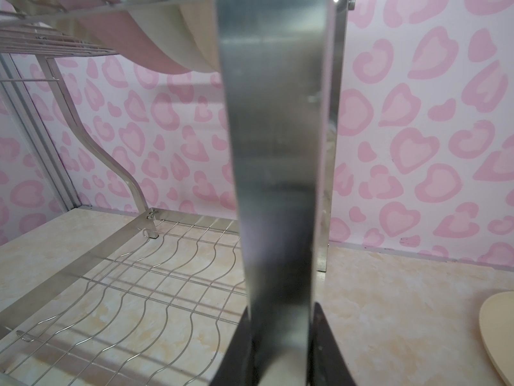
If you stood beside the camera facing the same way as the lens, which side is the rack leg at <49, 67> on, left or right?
Left.
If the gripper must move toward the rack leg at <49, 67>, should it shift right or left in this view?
Left.
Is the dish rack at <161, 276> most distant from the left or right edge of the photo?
Right.
